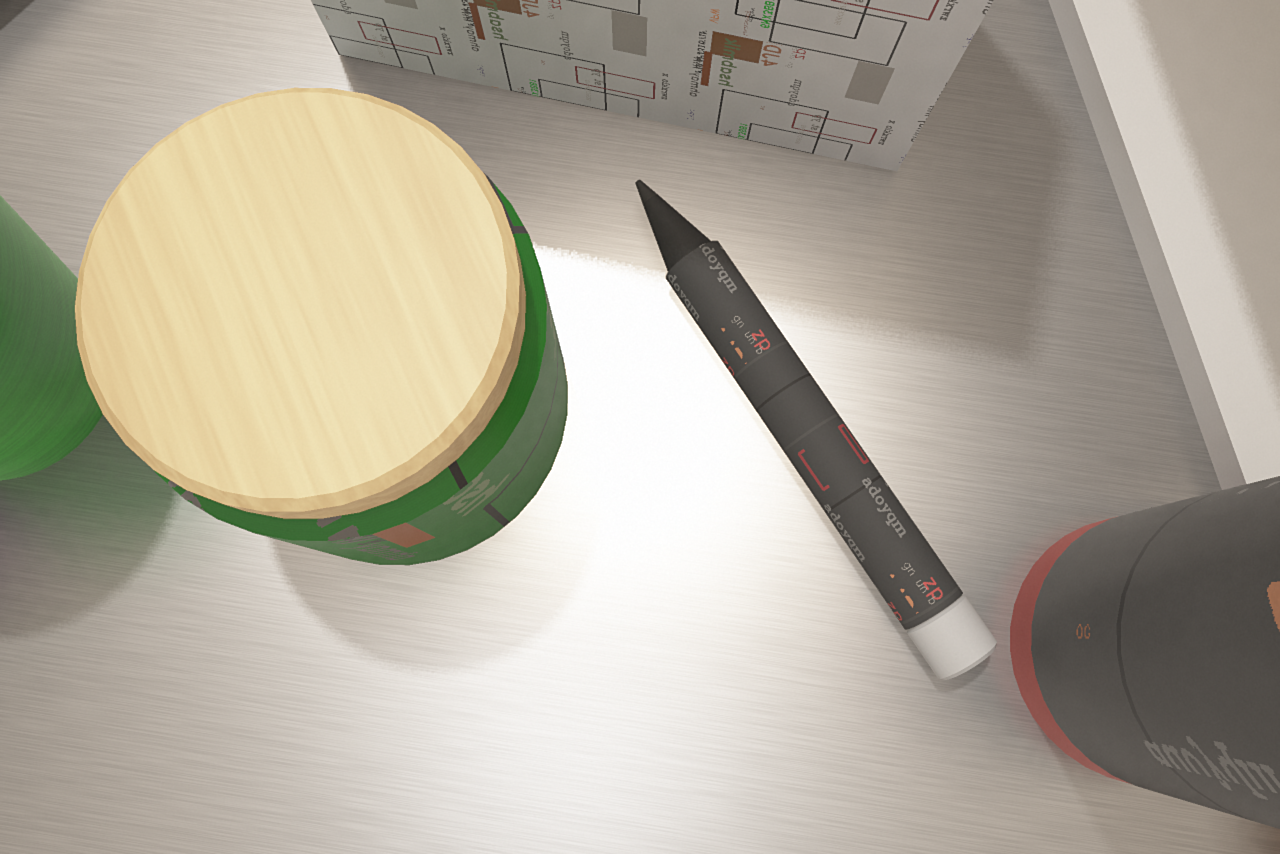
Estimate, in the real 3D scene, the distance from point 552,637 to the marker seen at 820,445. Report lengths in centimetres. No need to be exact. 8 centimeters
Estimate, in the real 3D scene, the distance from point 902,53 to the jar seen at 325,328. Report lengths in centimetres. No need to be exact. 14 centimeters
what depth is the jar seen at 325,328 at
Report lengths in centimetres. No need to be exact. 19 centimeters
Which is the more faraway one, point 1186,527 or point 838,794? Point 838,794
